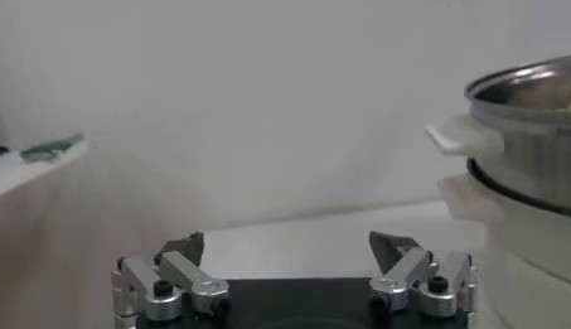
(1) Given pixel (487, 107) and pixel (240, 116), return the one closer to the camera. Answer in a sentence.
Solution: The nearer one is pixel (487, 107).
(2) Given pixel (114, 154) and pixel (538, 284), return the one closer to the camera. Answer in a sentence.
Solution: The nearer one is pixel (538, 284).
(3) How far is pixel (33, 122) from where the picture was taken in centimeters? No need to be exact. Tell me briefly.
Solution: Maybe 71 centimeters.
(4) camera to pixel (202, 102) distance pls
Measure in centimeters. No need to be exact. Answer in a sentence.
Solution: I'd say 68 centimeters.
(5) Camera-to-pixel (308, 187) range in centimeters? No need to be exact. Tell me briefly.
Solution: 71 centimeters, roughly.
